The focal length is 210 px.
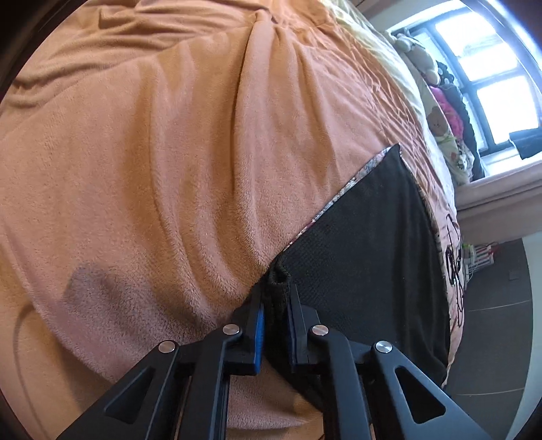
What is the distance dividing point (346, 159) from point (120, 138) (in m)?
0.183

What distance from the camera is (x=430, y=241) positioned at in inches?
9.96

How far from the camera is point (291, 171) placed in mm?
137

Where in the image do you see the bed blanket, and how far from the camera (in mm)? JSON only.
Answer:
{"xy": [152, 152], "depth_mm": 87}

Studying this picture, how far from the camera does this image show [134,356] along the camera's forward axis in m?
0.064

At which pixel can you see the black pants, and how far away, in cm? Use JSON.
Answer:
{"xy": [366, 257], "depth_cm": 16.6}

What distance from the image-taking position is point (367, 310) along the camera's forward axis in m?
0.156

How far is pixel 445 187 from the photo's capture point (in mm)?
676

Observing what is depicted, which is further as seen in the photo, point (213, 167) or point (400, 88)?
point (400, 88)

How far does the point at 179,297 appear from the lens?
83 millimetres

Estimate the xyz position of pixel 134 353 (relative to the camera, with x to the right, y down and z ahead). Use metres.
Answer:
(-0.058, 0.051, 0.065)

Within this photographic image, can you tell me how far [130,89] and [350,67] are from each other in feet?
1.370

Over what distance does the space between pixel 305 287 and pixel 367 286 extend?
7.1 centimetres

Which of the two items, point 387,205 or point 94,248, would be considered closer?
point 94,248

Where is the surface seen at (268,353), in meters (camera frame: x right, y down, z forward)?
(-0.002, 0.064, 0.100)

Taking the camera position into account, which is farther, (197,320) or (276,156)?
(276,156)

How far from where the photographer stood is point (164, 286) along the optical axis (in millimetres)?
81

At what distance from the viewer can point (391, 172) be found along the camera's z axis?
0.738ft

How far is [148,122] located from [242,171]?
62 mm
